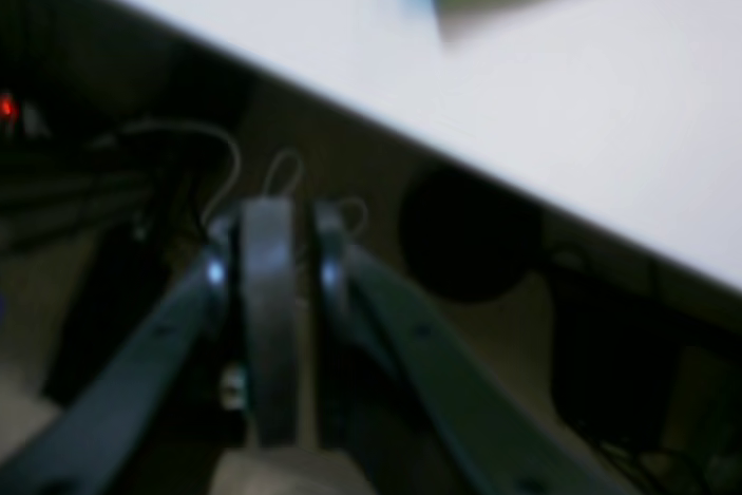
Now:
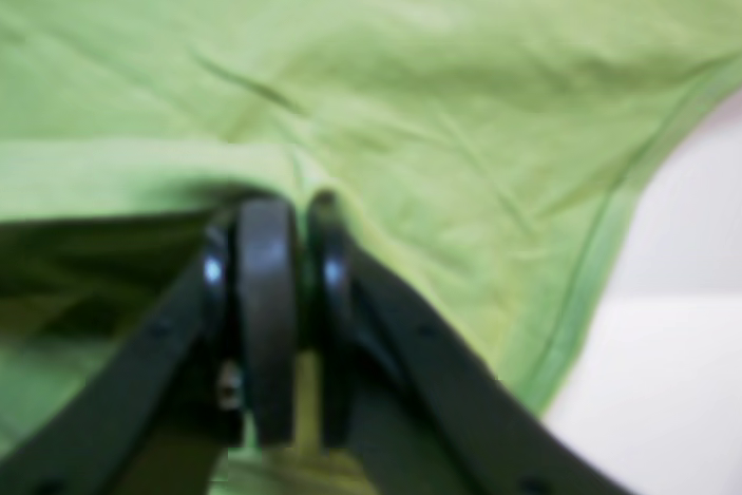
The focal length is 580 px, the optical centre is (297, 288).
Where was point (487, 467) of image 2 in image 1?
on the gripper
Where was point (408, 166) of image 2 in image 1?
out of view
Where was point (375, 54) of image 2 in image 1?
out of view
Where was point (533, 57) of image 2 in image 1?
out of view
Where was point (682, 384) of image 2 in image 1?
out of view
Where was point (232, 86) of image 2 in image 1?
out of view
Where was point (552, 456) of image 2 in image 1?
on the gripper
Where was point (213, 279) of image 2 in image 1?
on the gripper
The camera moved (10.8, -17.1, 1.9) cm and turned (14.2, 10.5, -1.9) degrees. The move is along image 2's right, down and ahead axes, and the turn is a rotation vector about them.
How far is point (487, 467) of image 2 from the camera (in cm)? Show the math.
In image 1: it moves with the camera, so can't triangulate
Depth by eye ~ 6.0 cm
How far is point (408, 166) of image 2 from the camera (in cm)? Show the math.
In image 1: out of view, so can't triangulate
Depth by eye ~ 15.5 cm
